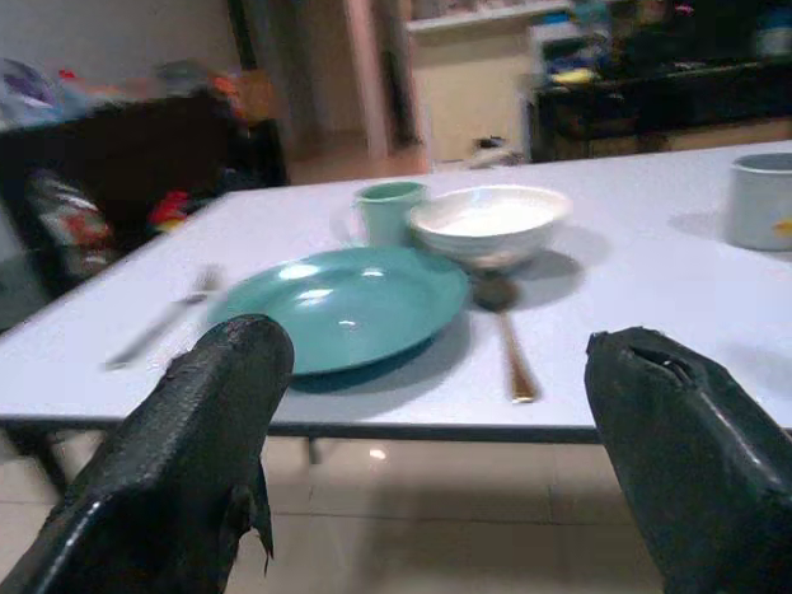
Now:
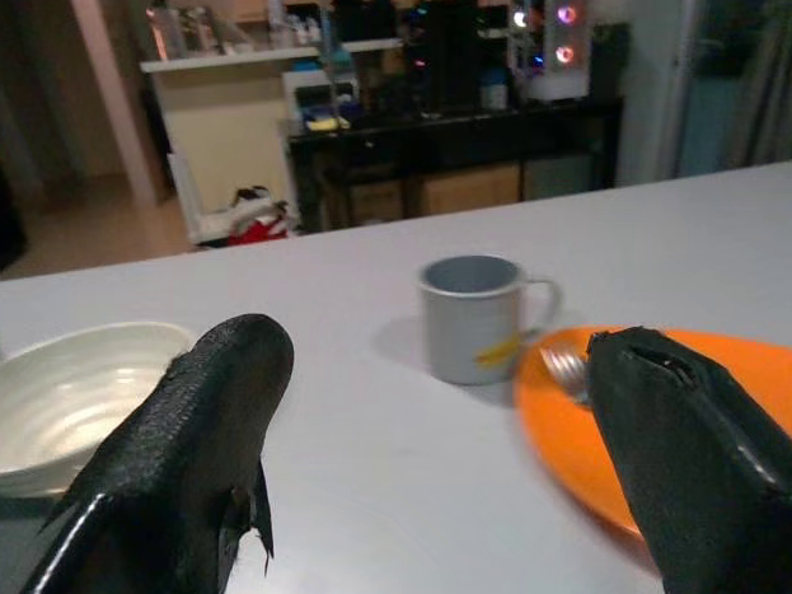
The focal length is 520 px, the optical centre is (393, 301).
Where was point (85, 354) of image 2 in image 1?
[486, 197]
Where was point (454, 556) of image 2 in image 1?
[774, 317]
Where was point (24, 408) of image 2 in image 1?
[456, 223]
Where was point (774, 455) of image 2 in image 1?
on the gripper
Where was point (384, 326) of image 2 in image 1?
[685, 210]
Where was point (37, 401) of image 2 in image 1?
[462, 220]
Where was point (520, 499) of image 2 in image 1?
out of view
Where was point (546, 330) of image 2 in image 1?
out of view
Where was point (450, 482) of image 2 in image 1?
[764, 288]
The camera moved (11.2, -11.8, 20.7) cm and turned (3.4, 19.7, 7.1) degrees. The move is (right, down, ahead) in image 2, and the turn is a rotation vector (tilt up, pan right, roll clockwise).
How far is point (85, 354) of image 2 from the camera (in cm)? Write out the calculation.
Match in image 1: (486, 197)
Lens distortion: small
Corrected for the turn = (486, 197) rotated by (-3.4, -19.7, -7.1) degrees = (294, 229)
Parallax in x = 294 − 85 = 209 px
Pixels from centre = 294 − 393 = -99 px
Depth = (focal length × move right − pixels from centre × move ahead) / parallax = (520 × 11.2 − (-99) × 20.7) / 209 = (5824 − (-2049.3)) / 209 = 7873.3 / 209 = 37.7 cm
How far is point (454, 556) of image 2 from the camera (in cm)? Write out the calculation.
Match in image 1: (774, 317)
Lens distortion: small
Corrected for the turn = (774, 317) rotated by (-3.4, -19.7, -7.1) degrees = (549, 313)
Parallax in y = 313 − 556 = -243 px
Pixels from centre = 313 − 301 = 12 px
Depth = (focal length × move down − pixels from centre × move ahead) / parallax = (520 × (-11.8) − 12 × 20.7) / (-243) = (-6136 − 248.4) / (-243) = -6384.4 / (-243) = 26.3 cm
